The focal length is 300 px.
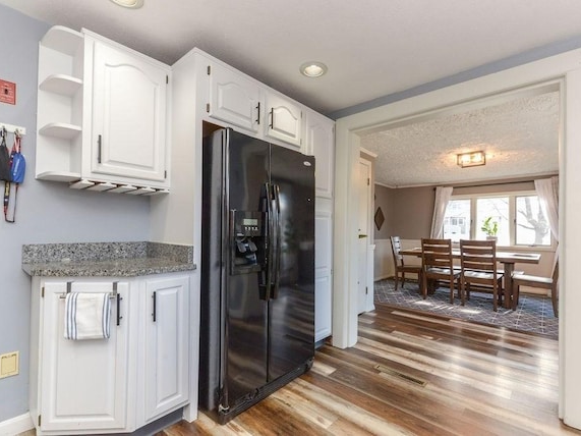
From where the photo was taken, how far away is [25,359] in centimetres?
161

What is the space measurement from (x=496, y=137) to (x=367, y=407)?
3443mm

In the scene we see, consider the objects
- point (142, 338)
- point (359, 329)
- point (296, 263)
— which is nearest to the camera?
point (142, 338)

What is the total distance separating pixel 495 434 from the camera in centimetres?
166

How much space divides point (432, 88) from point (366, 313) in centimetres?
286

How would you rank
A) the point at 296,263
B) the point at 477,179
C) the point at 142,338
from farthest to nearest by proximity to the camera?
1. the point at 477,179
2. the point at 296,263
3. the point at 142,338

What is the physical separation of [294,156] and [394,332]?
92.0 inches

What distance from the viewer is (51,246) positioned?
1.69m

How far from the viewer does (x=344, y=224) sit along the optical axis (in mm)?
2808

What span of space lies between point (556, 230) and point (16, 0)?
7.59 meters

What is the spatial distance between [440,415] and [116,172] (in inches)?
94.8

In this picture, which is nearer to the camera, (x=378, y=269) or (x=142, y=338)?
(x=142, y=338)

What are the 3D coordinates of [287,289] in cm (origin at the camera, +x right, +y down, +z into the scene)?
(-2, 51, 210)

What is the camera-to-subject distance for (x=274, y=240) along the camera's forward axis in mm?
1920

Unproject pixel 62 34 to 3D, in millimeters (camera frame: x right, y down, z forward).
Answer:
(-1201, -967, 1556)

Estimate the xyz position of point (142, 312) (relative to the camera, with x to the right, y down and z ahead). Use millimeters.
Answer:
(-761, 486, 1525)

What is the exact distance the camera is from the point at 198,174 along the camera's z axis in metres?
1.75

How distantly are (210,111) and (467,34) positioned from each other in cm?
159

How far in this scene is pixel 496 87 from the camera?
2.01m

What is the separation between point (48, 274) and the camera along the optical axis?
1408 millimetres

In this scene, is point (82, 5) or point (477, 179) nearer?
point (82, 5)

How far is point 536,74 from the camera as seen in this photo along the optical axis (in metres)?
1.86

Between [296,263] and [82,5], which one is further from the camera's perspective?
[296,263]
